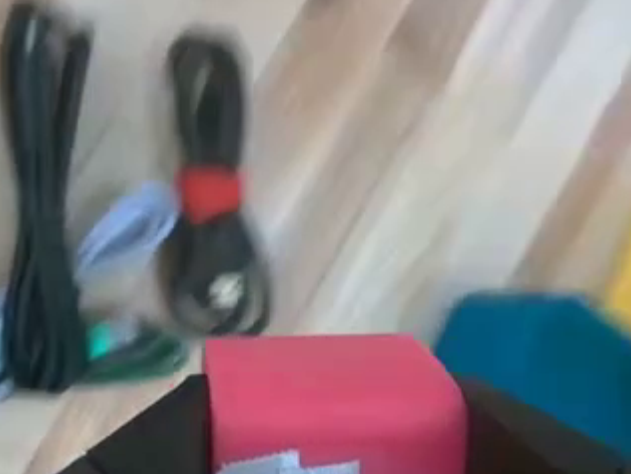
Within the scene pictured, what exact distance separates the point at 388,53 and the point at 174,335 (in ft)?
0.552

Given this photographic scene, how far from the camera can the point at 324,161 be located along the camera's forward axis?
0.314 metres

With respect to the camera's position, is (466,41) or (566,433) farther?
(466,41)

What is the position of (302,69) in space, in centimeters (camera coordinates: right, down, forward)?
(-0.7, -7.6, 30.7)

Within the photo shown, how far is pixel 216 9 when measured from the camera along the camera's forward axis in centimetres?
28.8

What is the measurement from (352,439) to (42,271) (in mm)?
182

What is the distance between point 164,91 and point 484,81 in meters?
0.166

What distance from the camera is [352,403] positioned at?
0.094 metres

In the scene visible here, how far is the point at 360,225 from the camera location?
0.325 metres

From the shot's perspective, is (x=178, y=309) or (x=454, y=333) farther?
(x=454, y=333)

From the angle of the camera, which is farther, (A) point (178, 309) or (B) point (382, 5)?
(B) point (382, 5)

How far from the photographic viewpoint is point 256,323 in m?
0.293

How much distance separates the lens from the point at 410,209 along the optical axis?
0.335 meters

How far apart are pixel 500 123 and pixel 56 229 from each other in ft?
0.758

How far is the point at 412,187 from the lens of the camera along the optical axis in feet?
1.099

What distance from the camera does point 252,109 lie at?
11.72 inches

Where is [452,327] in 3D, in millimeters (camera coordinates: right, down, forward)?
(71, 47, 342)

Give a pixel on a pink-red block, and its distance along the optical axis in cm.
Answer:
(330,453), 9.1 cm
